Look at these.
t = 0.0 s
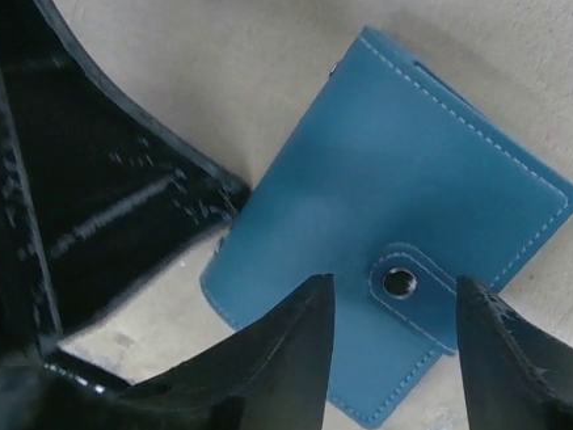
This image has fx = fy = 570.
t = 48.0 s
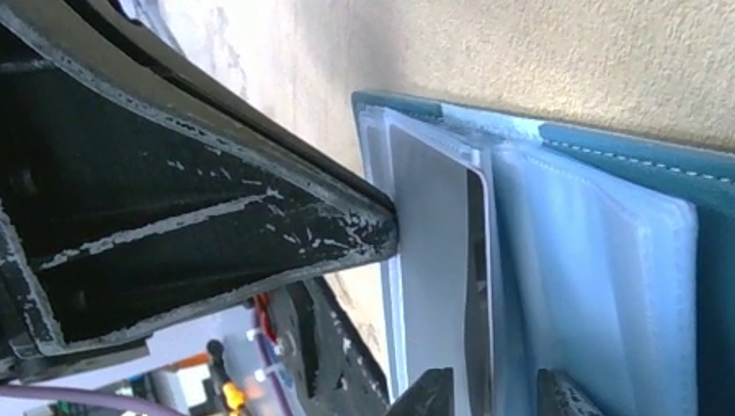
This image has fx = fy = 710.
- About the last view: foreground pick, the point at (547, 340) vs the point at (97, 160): The point at (547, 340).
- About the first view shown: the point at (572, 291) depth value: 16.5 cm.
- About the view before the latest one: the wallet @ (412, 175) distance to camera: 15.6 cm.
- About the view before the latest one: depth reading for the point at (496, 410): 8.3 cm.
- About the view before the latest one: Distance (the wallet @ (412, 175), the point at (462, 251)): 2.6 cm.
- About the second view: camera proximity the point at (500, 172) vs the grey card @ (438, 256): The point at (500, 172).
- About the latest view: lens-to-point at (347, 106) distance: 23.1 cm.
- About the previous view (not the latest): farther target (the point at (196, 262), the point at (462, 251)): The point at (196, 262).
